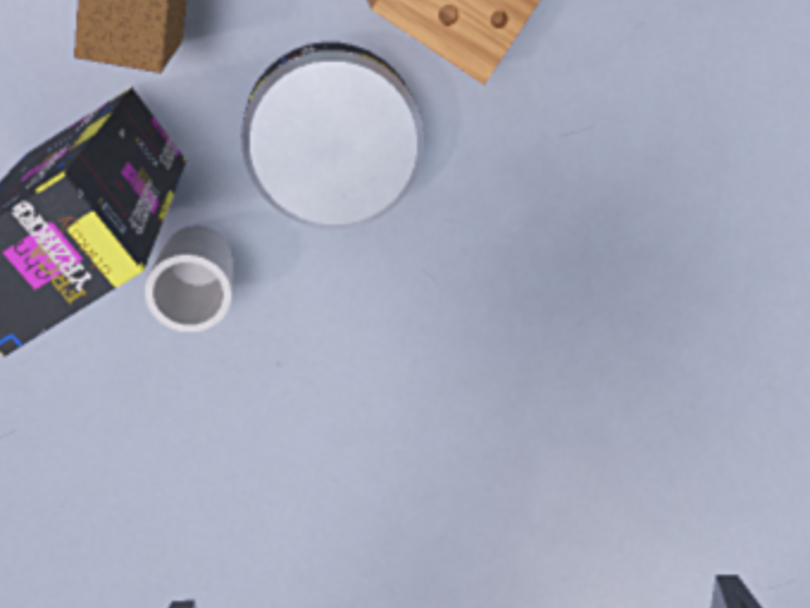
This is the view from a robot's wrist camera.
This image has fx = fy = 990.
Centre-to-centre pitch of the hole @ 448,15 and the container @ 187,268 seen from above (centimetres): 17.4
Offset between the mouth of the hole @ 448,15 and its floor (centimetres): 0.9
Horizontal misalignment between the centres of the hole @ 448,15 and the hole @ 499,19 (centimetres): 2.3
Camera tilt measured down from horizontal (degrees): 66
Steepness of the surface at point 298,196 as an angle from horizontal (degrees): 0
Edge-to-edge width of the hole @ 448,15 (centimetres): 0.9
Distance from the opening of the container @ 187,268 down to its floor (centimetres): 4.6
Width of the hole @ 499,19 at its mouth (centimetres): 0.8
